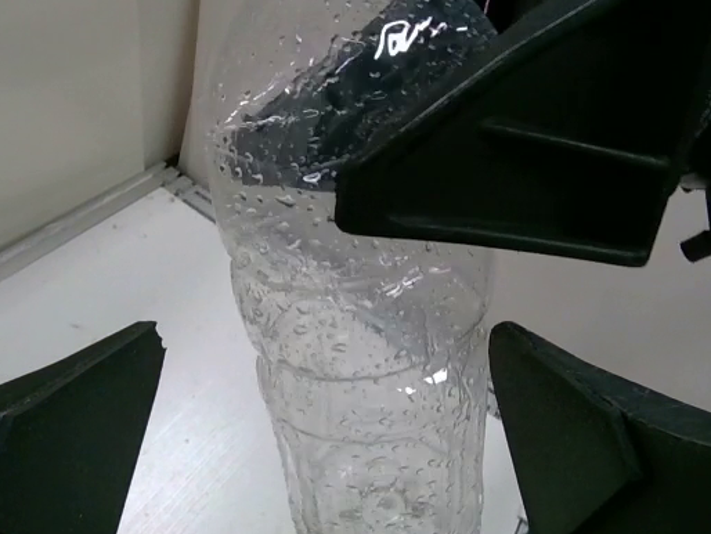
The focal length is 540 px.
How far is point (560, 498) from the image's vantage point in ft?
0.332

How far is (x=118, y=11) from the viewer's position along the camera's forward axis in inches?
26.17

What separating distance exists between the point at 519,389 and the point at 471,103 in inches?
2.56

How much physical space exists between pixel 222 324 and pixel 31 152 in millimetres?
322

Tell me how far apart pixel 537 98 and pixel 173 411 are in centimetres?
60.6

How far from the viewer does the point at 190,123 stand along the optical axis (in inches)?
34.89

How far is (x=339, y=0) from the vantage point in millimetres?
111

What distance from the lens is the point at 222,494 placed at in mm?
581

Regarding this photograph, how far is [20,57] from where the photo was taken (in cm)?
58.6

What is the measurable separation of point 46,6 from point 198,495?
21.88 inches

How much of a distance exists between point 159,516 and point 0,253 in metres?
0.412

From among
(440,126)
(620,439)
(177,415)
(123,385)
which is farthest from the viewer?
(177,415)

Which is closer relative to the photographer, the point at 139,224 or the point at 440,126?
the point at 440,126

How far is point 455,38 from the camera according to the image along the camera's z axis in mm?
116

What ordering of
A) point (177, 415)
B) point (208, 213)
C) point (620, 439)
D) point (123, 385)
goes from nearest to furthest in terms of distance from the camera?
point (620, 439)
point (123, 385)
point (177, 415)
point (208, 213)

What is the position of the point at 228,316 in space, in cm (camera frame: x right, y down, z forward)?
(-17.3, 6.7, 73.5)

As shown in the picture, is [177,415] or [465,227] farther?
[177,415]

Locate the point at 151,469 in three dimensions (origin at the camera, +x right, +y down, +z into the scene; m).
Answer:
(-0.221, 0.220, 0.577)

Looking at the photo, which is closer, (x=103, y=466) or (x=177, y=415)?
(x=103, y=466)

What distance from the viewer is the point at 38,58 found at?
605 mm

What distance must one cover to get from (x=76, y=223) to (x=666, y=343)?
2.642 feet

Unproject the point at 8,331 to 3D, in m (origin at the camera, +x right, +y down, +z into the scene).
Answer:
(-0.415, 0.077, 0.633)

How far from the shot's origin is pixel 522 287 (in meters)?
0.730
